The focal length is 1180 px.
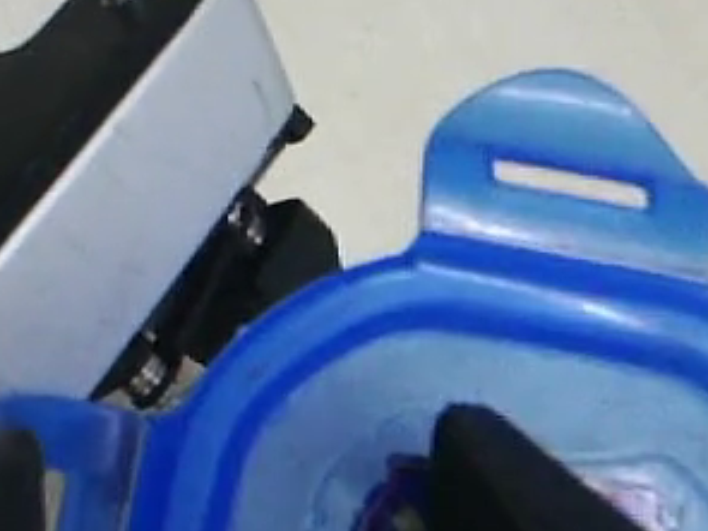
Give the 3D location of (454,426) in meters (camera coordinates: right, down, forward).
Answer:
(0.009, 0.015, 0.115)

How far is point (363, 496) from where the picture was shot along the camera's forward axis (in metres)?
0.127

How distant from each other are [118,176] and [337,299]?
0.032 metres

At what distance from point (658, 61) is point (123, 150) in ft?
0.925

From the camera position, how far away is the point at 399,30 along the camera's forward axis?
35.8cm

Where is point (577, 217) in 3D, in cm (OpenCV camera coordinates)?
(2.6, -0.6, 14.3)

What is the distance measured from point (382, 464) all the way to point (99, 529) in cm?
3.1

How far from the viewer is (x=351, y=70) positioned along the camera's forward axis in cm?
34.9

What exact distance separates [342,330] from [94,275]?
3.4cm

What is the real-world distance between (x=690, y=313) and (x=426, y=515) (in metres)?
0.042

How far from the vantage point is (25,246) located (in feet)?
0.437

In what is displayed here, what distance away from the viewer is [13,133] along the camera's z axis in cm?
14.0

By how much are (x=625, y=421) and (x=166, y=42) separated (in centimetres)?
6.9

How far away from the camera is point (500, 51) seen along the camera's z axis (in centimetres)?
36.9

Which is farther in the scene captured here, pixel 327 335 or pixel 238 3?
pixel 238 3

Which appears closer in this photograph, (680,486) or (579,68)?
(680,486)

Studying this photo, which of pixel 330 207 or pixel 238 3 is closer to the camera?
pixel 238 3

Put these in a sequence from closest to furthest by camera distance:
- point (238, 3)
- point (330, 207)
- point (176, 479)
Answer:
point (176, 479) < point (238, 3) < point (330, 207)

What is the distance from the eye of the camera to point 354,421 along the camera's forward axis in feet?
0.421

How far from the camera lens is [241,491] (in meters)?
0.122

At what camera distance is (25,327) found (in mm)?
136

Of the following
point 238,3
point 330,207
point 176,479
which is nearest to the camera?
point 176,479

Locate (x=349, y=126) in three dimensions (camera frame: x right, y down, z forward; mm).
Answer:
(-1, -40, 345)
